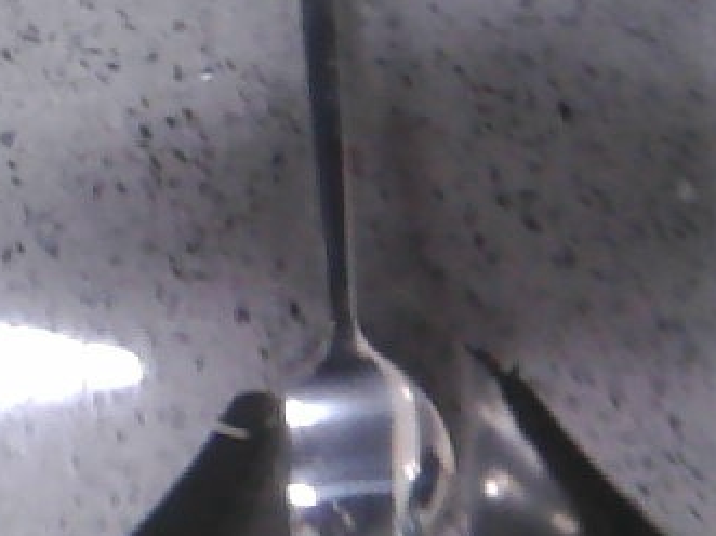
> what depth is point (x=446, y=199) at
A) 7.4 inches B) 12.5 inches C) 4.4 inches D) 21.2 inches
A)
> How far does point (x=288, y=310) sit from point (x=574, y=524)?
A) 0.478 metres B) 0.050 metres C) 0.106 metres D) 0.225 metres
C)
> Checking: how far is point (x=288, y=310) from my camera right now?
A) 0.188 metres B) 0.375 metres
A)
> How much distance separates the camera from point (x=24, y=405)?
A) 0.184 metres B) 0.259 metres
A)
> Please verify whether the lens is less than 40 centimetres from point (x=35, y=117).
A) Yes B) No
A)
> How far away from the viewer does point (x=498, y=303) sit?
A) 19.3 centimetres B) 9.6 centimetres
A)
